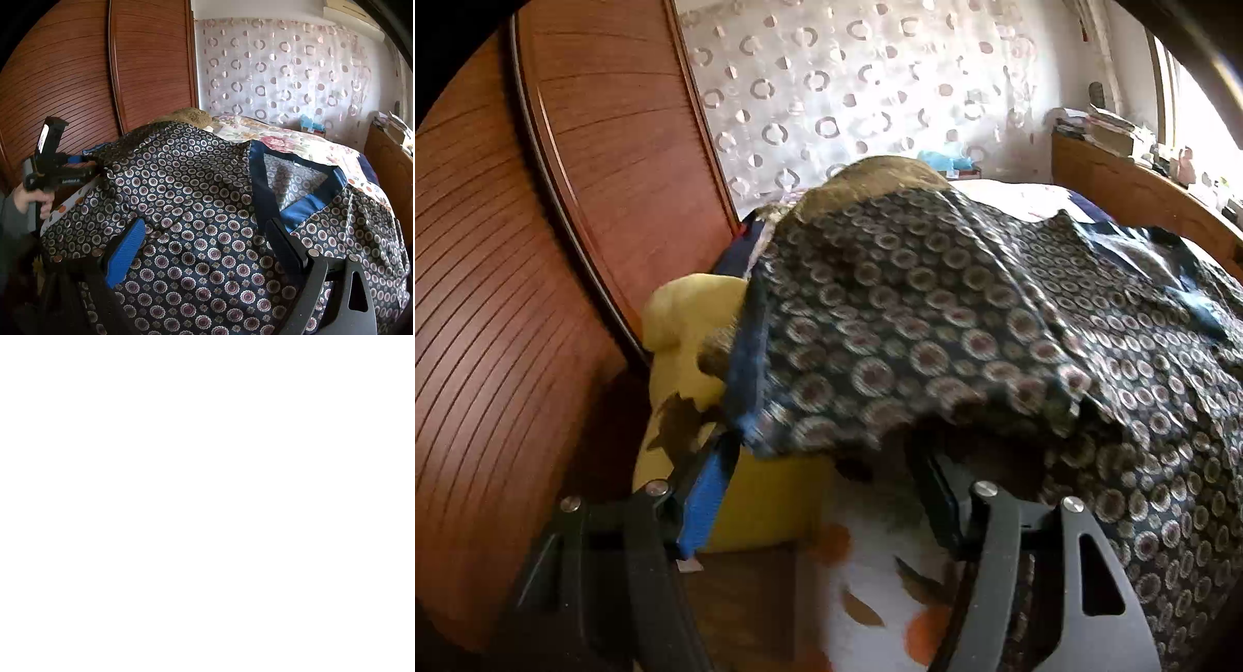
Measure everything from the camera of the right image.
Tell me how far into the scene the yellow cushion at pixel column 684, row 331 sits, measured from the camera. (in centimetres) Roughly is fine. About 32 centimetres.
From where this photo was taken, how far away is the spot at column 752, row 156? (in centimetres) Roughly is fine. Estimated at 164 centimetres.
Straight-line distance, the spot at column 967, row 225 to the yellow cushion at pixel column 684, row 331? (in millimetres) Around 288 millimetres.
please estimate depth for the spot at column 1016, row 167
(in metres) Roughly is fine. It's roughly 1.52 metres from the lens.
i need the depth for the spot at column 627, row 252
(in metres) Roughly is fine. 0.52 metres or so.
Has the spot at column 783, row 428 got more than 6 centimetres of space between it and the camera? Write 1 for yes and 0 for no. 1
